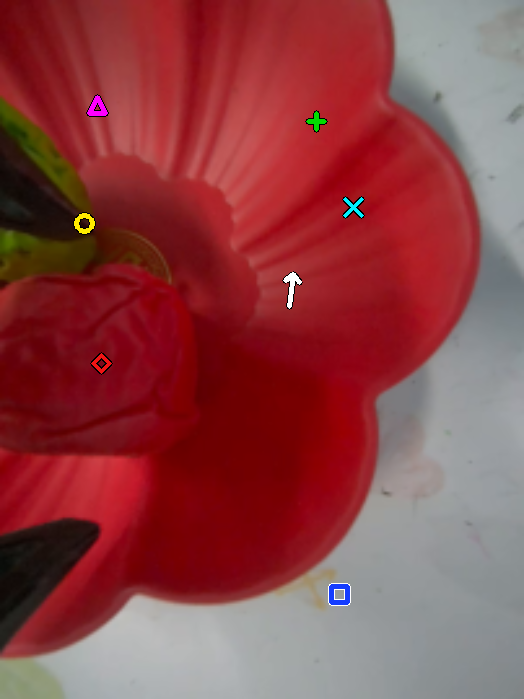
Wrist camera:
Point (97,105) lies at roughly 14.6 cm from the camera.
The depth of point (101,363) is 8.2 cm.
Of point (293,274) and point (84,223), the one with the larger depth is point (293,274).
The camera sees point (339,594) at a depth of 12.3 cm.
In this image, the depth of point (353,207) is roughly 11.1 cm.
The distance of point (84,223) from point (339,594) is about 17.2 cm.
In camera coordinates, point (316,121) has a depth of 11.5 cm.
